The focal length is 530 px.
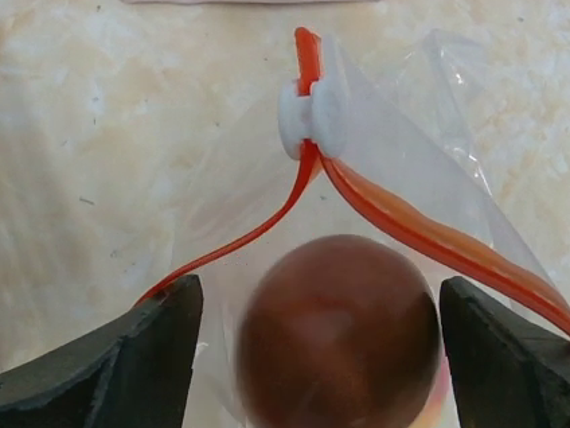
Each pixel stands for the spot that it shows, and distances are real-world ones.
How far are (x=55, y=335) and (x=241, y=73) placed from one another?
17.7 cm

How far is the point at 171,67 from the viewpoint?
0.31 m

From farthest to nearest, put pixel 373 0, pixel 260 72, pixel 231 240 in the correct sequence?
pixel 373 0 → pixel 260 72 → pixel 231 240

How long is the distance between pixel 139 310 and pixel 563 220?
0.36m

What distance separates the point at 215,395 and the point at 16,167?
0.504ft

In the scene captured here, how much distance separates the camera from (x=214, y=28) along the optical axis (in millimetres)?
320

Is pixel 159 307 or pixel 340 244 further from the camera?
pixel 340 244

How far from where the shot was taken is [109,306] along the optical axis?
0.27 m

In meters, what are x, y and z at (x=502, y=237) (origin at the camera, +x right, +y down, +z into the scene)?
(0.152, 0.017, 0.358)

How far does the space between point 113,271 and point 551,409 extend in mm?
236

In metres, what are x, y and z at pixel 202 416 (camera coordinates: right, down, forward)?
(-0.043, 0.105, 0.273)

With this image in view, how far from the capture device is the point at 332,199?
32.2 cm

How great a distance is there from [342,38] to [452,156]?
0.361 ft

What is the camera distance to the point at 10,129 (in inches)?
10.74

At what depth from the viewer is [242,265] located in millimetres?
296

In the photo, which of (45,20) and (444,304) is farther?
(45,20)

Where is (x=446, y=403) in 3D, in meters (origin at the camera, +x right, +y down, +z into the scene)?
(0.101, 0.118, 0.319)

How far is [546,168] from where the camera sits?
1.263 ft

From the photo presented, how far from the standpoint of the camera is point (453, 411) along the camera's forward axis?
1.047 feet

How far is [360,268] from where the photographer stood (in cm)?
14.0

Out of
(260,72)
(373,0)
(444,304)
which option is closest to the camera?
(444,304)

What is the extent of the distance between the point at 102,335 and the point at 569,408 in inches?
3.23

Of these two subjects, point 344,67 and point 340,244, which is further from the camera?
point 344,67
